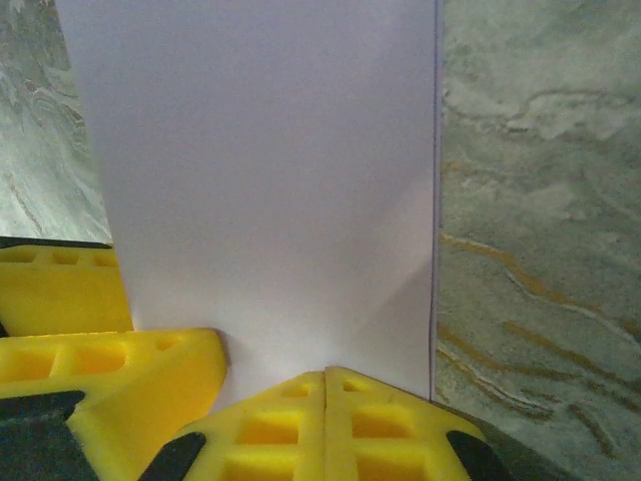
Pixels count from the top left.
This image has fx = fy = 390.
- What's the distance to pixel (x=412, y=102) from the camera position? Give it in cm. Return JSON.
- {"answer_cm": 6.1}
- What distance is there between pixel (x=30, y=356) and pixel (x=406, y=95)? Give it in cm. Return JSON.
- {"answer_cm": 8.8}
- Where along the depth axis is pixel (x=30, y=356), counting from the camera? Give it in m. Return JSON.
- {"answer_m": 0.079}
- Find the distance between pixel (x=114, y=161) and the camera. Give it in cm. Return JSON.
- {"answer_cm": 10.7}
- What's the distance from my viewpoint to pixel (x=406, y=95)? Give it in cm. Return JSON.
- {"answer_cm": 6.1}
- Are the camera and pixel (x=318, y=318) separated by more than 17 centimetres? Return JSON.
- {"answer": false}
